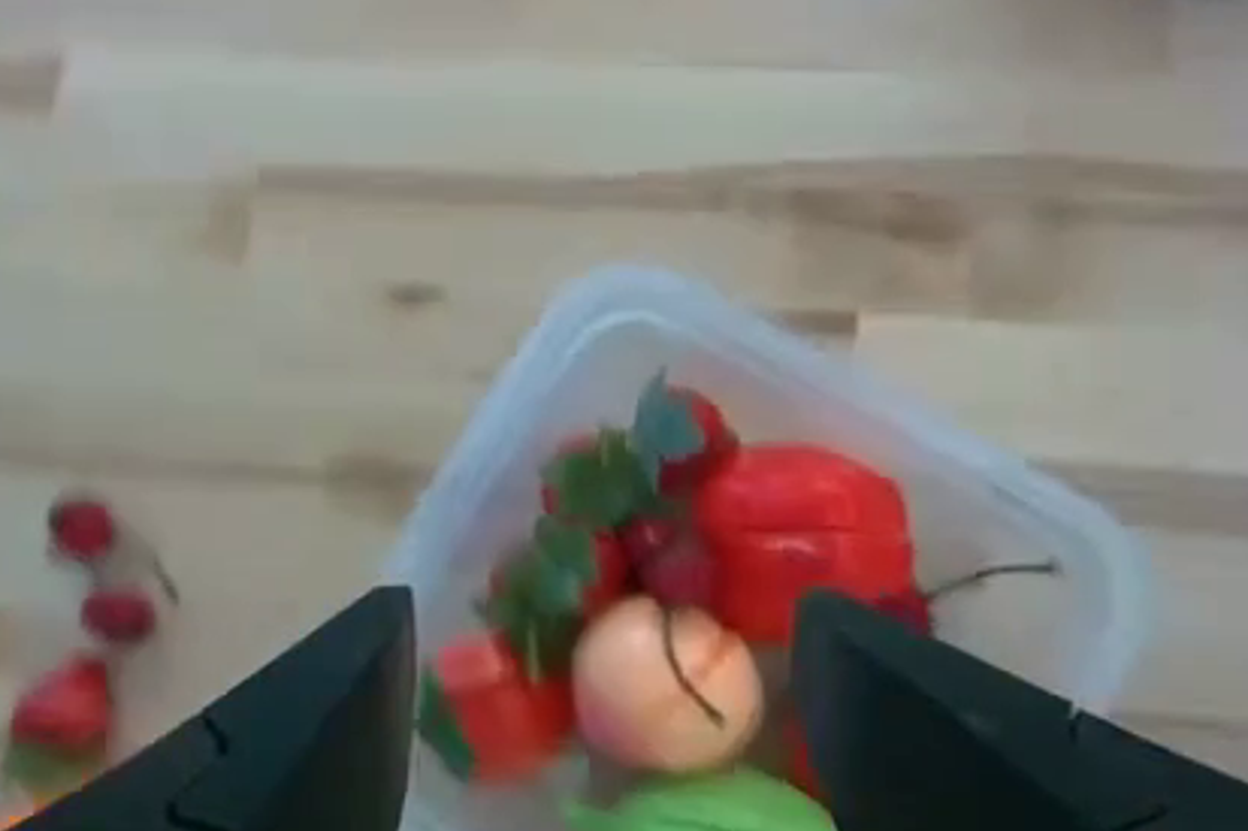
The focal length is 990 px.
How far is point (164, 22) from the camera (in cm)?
39.7
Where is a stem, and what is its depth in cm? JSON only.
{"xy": [1047, 566], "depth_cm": 30.2}
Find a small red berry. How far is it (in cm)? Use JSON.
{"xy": [113, 614], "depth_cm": 33.7}
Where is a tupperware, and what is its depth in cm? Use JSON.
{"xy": [633, 324], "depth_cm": 34.0}
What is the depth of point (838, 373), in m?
0.325
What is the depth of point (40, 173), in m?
0.394
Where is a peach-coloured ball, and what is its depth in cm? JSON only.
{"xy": [645, 723], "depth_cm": 27.1}
